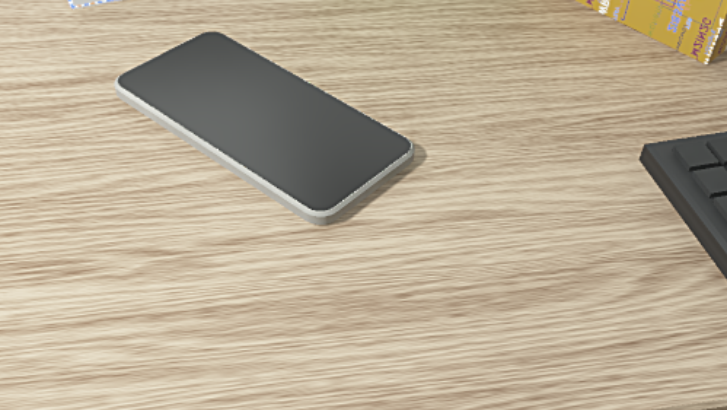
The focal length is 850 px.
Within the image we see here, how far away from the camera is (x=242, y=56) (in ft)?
1.531

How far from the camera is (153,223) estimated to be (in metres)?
0.383

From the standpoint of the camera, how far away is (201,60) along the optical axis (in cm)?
46.2

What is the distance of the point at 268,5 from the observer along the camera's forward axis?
0.521 metres

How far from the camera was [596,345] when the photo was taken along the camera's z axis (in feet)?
1.118

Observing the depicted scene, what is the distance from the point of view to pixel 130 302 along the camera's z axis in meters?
0.350

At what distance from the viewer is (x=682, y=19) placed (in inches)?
19.30

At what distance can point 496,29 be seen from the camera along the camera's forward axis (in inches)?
20.13
